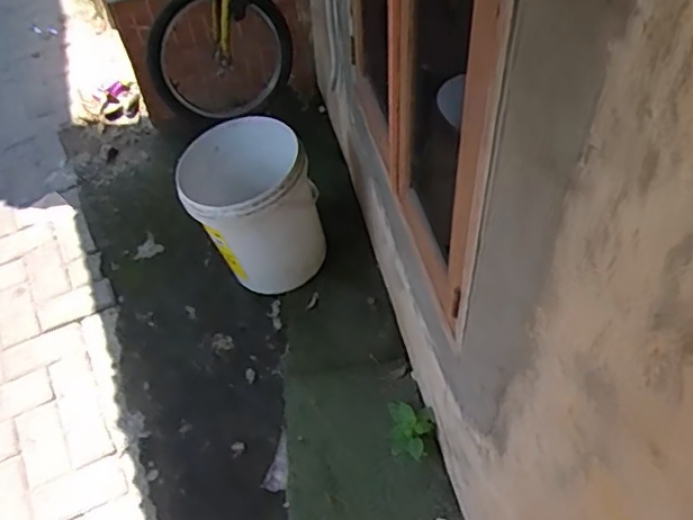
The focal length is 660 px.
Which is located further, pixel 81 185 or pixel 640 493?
pixel 81 185

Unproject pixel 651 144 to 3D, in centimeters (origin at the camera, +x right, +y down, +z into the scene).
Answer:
(21.5, -8.1, 47.5)

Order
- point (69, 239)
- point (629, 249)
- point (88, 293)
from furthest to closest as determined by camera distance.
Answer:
point (69, 239) → point (88, 293) → point (629, 249)

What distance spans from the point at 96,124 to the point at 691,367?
8.213ft

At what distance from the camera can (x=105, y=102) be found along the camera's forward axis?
8.462ft

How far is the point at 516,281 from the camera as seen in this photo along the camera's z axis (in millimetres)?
796

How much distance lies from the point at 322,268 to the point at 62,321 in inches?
34.77

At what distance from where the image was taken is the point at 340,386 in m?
1.642

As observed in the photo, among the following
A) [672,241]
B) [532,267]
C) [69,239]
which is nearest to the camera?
[672,241]

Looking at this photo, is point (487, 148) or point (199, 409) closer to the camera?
point (487, 148)

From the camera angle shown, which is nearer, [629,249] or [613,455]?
[629,249]

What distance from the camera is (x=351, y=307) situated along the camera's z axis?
1762mm

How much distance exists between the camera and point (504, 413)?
966mm

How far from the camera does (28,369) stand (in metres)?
1.983

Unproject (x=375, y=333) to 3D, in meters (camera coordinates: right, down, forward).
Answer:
(0.073, 0.189, 1.691)

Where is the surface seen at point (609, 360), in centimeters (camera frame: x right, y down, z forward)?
(23.9, 9.2, 61.2)

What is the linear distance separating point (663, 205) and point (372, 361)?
1226 millimetres

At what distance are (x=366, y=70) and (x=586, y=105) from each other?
3.197 ft

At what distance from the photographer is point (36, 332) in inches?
82.54

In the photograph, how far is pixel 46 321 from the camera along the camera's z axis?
207.8 centimetres

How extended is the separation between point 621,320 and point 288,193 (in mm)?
1089

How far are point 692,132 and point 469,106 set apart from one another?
0.405 m

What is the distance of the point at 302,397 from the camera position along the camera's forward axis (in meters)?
1.667
